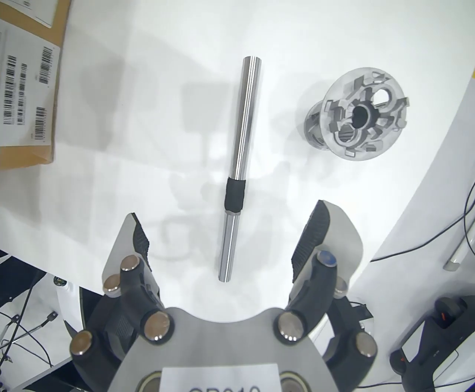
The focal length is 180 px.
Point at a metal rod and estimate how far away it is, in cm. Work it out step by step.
Position in the image: (241, 148)
Endpoints: (223, 282), (252, 56)
Size in the image = √((252 - 223)² + (282 - 56)²) = 228 px
Real size ≈ 23.0 cm
Depth = focal length × real size / size in the image = 180 × 23.0 / 228 = 18.2 cm
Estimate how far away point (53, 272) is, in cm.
24.9
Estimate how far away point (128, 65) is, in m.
0.168
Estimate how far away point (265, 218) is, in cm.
20.0
